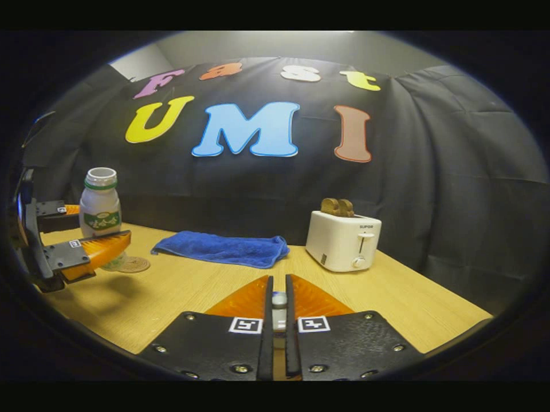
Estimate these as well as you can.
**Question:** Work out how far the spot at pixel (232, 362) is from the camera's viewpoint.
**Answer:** From the lens, the spot at pixel (232, 362) is about 4.0 cm away.

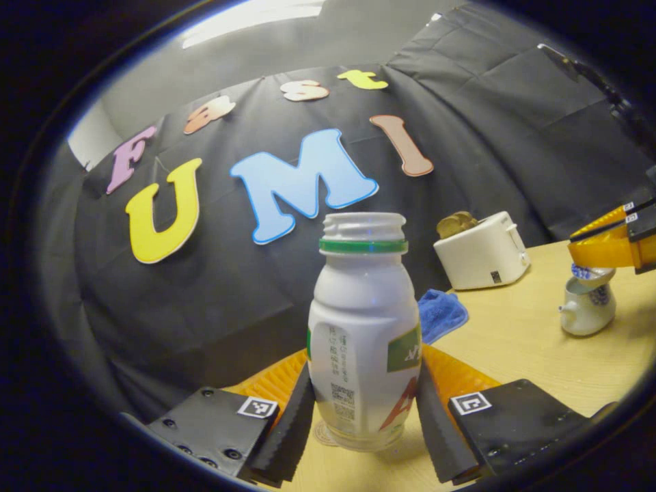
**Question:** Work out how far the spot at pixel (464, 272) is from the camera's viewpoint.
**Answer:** From the lens, the spot at pixel (464, 272) is about 45.4 cm away.

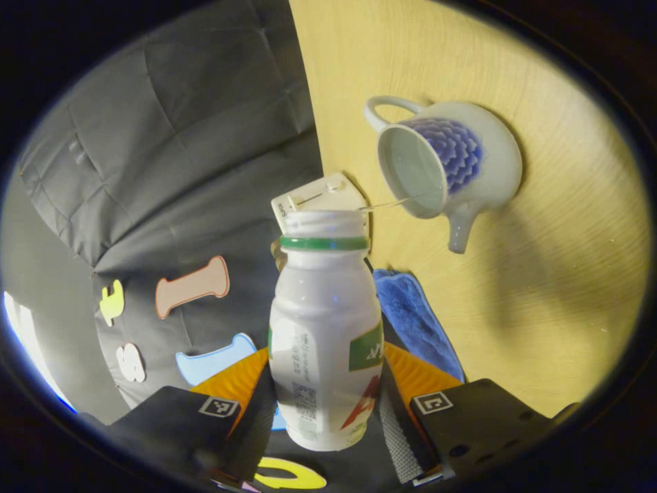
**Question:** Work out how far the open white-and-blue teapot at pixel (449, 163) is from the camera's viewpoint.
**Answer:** From the lens, the open white-and-blue teapot at pixel (449, 163) is about 9.0 cm away.

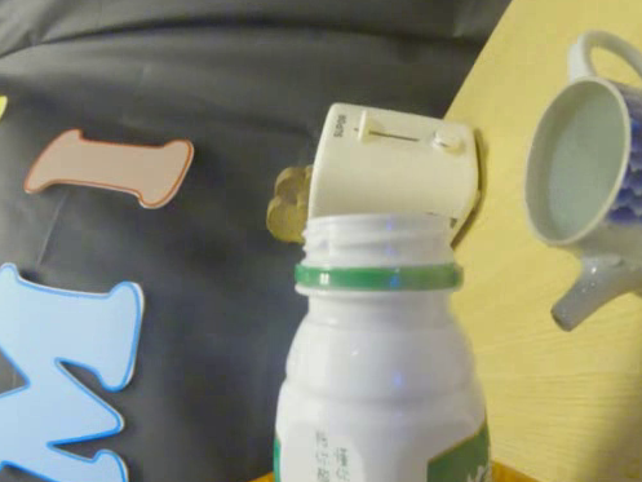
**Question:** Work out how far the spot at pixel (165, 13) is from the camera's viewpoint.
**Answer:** From the lens, the spot at pixel (165, 13) is about 58.7 cm away.

